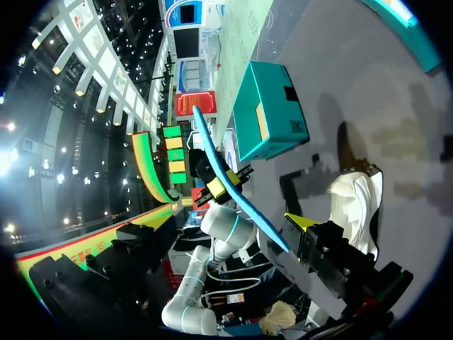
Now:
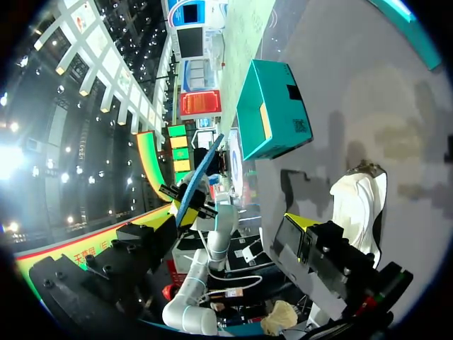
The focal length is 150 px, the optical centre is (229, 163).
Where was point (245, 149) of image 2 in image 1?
[241, 149]
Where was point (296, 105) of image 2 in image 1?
[293, 106]
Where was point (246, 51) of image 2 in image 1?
[242, 52]
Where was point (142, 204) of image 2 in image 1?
[138, 205]
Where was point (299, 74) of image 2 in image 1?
[295, 76]
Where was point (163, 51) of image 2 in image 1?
[159, 51]
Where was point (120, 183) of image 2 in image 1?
[116, 184]
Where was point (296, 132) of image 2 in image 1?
[293, 132]
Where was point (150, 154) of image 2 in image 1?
[145, 154]
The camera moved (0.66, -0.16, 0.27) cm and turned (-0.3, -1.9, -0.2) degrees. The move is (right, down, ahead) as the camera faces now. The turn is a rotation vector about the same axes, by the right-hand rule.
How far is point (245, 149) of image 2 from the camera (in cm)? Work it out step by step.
In image 1: (241, 149)
Lens distortion: small
Corrected for the turn = (241, 149) rotated by (0.3, 1.9, 0.2) degrees = (246, 148)
Parallax in x = 246 − 245 = 1 px, too small to triangulate
Depth ≈ 74.4 cm
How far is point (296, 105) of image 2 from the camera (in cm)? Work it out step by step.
In image 1: (293, 106)
Lens distortion: too large to triangulate
Depth ≈ 40.8 cm
